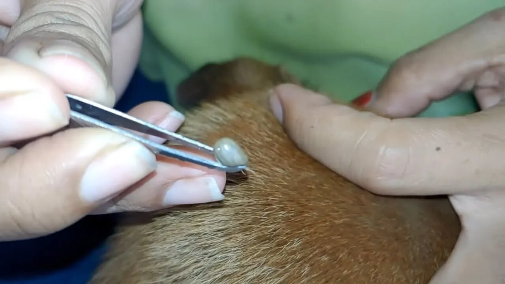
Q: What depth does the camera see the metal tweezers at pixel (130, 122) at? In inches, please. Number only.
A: 7.4
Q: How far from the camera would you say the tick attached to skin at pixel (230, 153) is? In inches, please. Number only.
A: 7.9
